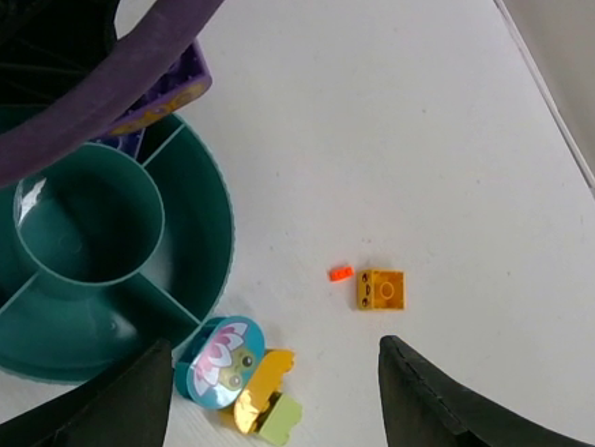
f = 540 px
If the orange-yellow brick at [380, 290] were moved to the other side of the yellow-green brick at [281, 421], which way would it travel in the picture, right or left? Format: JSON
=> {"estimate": "left"}
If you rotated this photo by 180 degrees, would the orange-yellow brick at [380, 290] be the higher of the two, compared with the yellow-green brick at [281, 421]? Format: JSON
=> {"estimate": "no"}
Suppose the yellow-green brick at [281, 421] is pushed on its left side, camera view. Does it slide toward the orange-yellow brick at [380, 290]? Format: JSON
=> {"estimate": "yes"}
